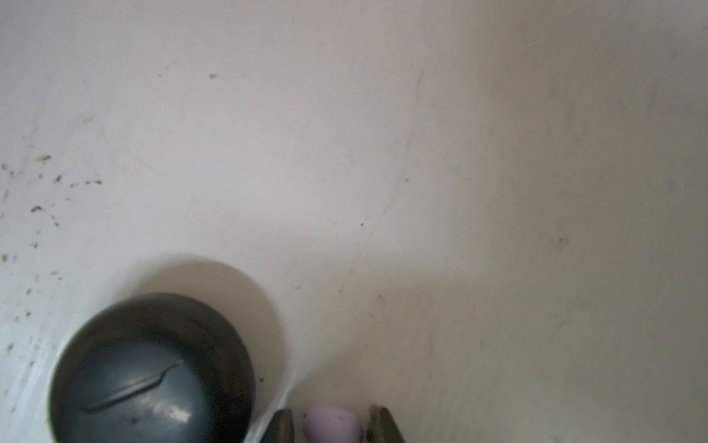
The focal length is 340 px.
Input: Depth of the surface at [614, 311] from the viewer?
A: 10.2 cm
B: 5.2 cm
C: 20.0 cm
Output: A
Input: Depth of the surface at [110, 205] from the viewer?
A: 4.5 cm
B: 2.3 cm
C: 9.0 cm
Output: C
Input: Depth of the surface at [329, 328] from the viewer?
A: 15.0 cm
B: 9.6 cm
Output: B
Input: Depth of the surface at [389, 409] from the viewer?
A: 2.9 cm
B: 9.8 cm
C: 5.3 cm
D: 18.0 cm
Output: B
Input: Depth of the surface at [324, 168] from the viewer?
A: 9.5 cm
B: 16.3 cm
Output: A
Input: Depth of the surface at [313, 61] from the viewer?
A: 15.0 cm
B: 23.6 cm
C: 6.0 cm
D: 9.5 cm
Output: D
Input: What's the depth to the surface at [506, 238]?
A: 15.3 cm
B: 10.0 cm
C: 35.9 cm
D: 23.4 cm
Output: B
Input: Between the surface at [313, 61] and the surface at [329, 328], how far is it?
A: 7.1 cm
B: 5.0 cm
Output: A
